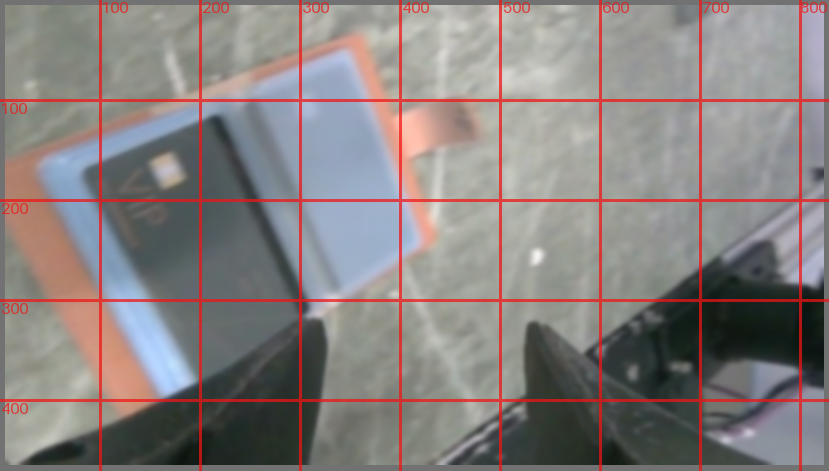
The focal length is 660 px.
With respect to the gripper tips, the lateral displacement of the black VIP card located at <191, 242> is 9.5cm left.
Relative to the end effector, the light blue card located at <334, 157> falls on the left.
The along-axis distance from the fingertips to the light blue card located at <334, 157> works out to 12.7cm.
